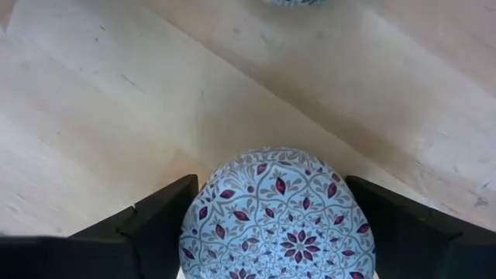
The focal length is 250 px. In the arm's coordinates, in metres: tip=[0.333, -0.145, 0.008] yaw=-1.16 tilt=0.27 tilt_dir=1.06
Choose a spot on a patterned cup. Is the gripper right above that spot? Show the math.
Patterned cup: pixel (280, 232)
Going straight down, the gripper lands at: (273, 186)
Offset right in the image: about 0.005 m
Offset up in the image: about -0.003 m
Image right, in the arm's axes = (cos(yaw), sin(yaw)) = (cos(-1.16), sin(-1.16)) = (0.399, -0.917)
Image up, in the arm's axes = (-sin(yaw), cos(yaw)) = (0.917, 0.399)
Move = offset right * image right + offset up * image up = 0.005 * (0.399, -0.917) + (-0.003) * (0.917, 0.399) = (-0.001, -0.006) m
New position = tip + move = (0.333, -0.145) + (-0.001, -0.006) = (0.332, -0.151) m
Distance to move = sqrt((-0.001)^2 + (-0.006)^2) = 0.006 m
Lined up (within 0.02 m)? 0.006 < 0.02, so yes
